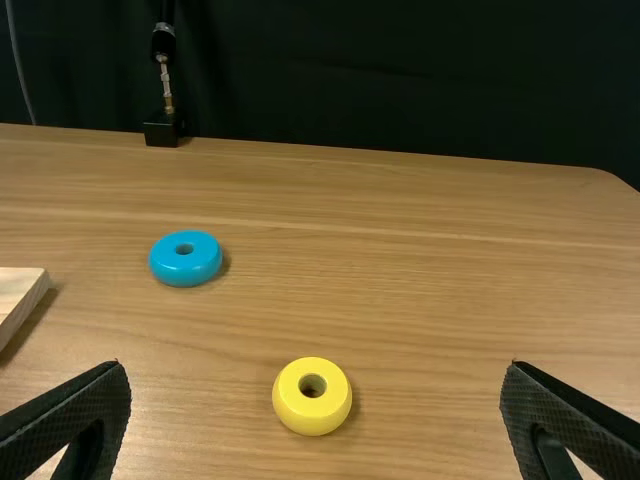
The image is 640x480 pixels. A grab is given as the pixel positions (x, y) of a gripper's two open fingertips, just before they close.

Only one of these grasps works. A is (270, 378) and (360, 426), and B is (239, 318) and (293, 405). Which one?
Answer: A

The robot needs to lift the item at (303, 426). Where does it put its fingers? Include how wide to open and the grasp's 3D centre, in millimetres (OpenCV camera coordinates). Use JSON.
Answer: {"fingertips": [[256, 396], [366, 410]], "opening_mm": 70, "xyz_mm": [-2, 102, 245]}

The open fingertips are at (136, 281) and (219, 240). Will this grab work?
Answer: Yes

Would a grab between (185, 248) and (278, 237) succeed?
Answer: No

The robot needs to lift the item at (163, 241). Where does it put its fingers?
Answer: [[137, 271], [233, 256]]

